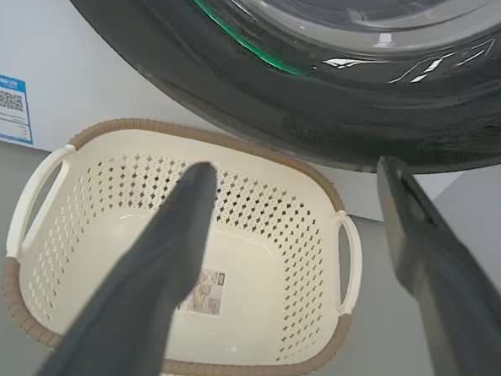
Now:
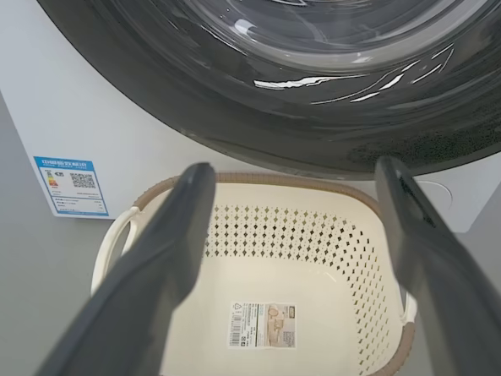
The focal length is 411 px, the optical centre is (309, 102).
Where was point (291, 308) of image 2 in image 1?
[220, 275]
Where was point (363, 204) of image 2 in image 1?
[317, 185]
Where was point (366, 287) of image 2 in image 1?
[302, 266]
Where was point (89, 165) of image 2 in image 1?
[21, 85]
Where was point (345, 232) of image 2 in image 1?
[291, 208]
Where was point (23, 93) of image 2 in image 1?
out of view
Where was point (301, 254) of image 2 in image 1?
[240, 221]
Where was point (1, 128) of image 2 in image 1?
out of view
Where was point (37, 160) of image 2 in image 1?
out of view
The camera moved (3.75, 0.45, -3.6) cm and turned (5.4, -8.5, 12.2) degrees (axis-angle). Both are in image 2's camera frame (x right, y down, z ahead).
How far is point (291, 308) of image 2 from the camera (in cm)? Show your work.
In image 1: (220, 275)
Lens distortion: small
With the camera's turn undone = (220, 275) rotated by (-5.4, 8.5, -12.2) degrees = (323, 329)
Shift in x = 323 - 291 = 32 px
Pixels from centre = 323 - 309 = 14 px
Depth = (focal length · move right - pixels from centre · move ahead) / shift = (411 · 3.75 - 14 · (-3.6)) / 32 = (1541.25 - (-50.4)) / 32 = 1591.65 / 32 = 49.7 cm
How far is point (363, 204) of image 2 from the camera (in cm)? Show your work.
In image 1: (317, 185)
Lens distortion: small
With the camera's turn undone = (317, 185) rotated by (-5.4, 8.5, -12.2) degrees = (402, 217)
Shift in x = 402 - 363 = 39 px
Pixels from centre = 402 - 309 = 93 px
Depth = (focal length · move right - pixels from centre · move ahead) / shift = (411 · 3.75 - 93 · (-3.6)) / 39 = (1541.25 - (-334.8)) / 39 = 1876.05 / 39 = 48.1 cm
